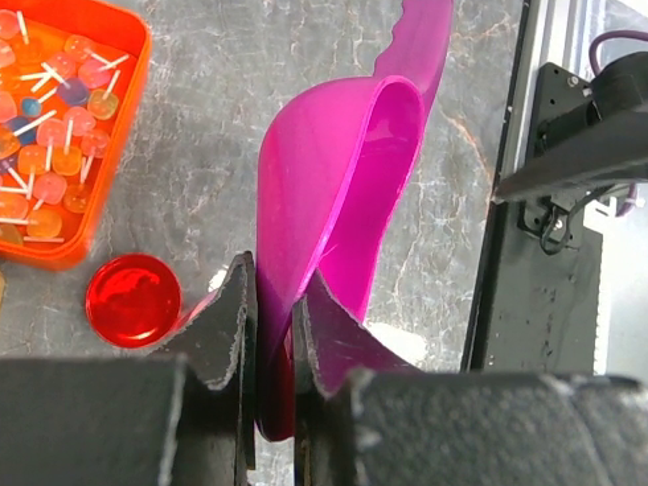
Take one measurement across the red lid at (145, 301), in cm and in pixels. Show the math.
Real size ~ 6.3 cm
Opposite edges: (86, 301), (180, 301)
Size in pixels = 180 - 86 = 94 px
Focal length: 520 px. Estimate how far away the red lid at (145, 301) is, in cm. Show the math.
Distance = focal length * real size / size in pixels = 520 * 6.3 / 94 = 34.9 cm
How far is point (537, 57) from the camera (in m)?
0.563
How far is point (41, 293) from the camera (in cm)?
35.4
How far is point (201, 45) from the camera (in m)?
0.445
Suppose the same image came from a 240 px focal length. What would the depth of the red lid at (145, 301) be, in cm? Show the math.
Distance = focal length * real size / size in pixels = 240 * 6.3 / 94 = 16.1 cm
